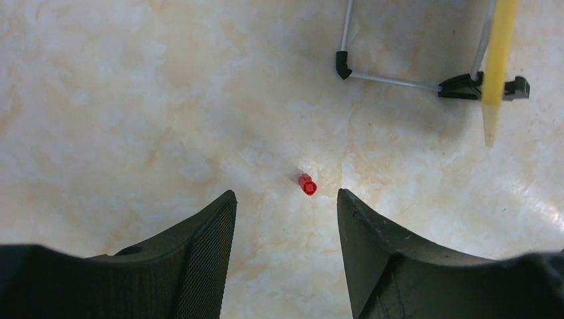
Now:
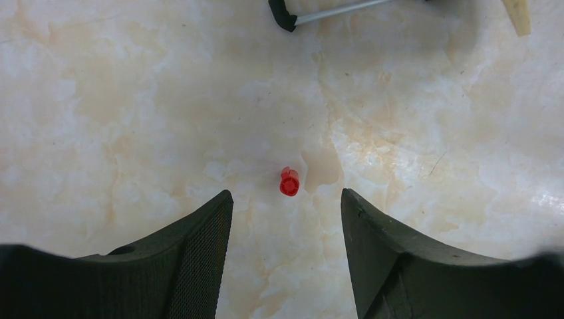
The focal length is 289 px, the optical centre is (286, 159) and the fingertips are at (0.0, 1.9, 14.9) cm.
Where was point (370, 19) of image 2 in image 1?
[398, 93]
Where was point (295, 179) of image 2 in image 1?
[315, 184]
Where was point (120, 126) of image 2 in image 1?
[188, 95]
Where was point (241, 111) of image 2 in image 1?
[286, 120]
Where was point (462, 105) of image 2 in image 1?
[436, 175]
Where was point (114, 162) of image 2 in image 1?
[171, 119]
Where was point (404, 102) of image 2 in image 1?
[400, 158]
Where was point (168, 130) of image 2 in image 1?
[224, 112]
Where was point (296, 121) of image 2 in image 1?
[322, 143]
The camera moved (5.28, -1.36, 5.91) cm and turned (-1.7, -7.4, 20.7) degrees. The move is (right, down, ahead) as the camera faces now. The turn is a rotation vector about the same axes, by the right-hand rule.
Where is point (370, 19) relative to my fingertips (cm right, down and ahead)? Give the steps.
Match in image 1: (398, 93)
Lens distortion: small
With the camera's turn undone = (398, 93) rotated by (1.7, 7.4, -20.7) degrees = (409, 35)
Shift in x = 409 - 370 = 39 px
Pixels from centre = 409 - 286 = 123 px
Depth = (focal length · move right - pixels from centre · move ahead) / shift = (289 · 5.28 - 123 · 5.91) / 39 = (1525.92 - 726.93) / 39 = 798.99 / 39 = 20.5 cm
Right of the camera ≈ 6.1 cm
Down from the camera ≈ -10.1 cm
Offset = (right, down, depth) - fingertips = (6.1, -10.1, 20.5) - (0.0, 1.9, 14.9) = (6.1, -12.0, 5.6) cm
Is that point where the fingertips would close? no
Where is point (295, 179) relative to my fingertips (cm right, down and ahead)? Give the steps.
Match in image 1: (315, 184)
Lens distortion: small
With the camera's turn undone = (315, 184) rotated by (1.7, 7.4, -20.7) degrees = (358, 157)
Shift in x = 358 - 295 = 63 px
Pixels from centre = 358 - 286 = 72 px
Depth = (focal length · move right - pixels from centre · move ahead) / shift = (289 · 5.28 - 72 · 5.91) / 63 = (1525.92 - 425.52) / 63 = 1100.4 / 63 = 17.5 cm
Right of the camera = (x - centre x) · depth / focal length = (295 - 286) · 17.5 / 289 = 0.5 cm
Down from the camera = (y - centre y) · depth / focal length = (179 - 159) · 17.5 / 289 = 1.2 cm
Offset = (right, down, depth) - fingertips = (0.5, 1.2, 17.5) - (0.0, 1.9, 14.9) = (0.5, -0.7, 2.6) cm
Is that point where the fingertips would close? no
